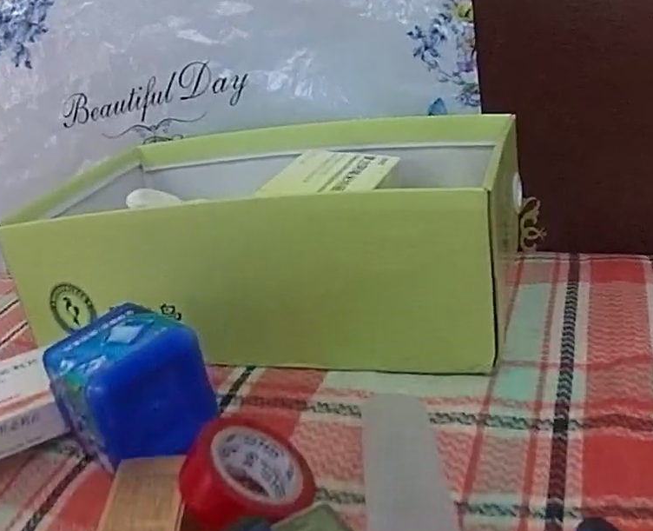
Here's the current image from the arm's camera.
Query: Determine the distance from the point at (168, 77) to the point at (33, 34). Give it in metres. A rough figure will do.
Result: 0.14 m
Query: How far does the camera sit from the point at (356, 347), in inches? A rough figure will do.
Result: 12 in
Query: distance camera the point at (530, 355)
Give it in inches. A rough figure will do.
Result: 12 in
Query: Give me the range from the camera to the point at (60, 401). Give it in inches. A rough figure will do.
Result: 10 in
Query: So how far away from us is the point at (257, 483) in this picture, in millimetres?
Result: 208 mm
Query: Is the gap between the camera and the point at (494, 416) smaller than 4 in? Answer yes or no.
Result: no
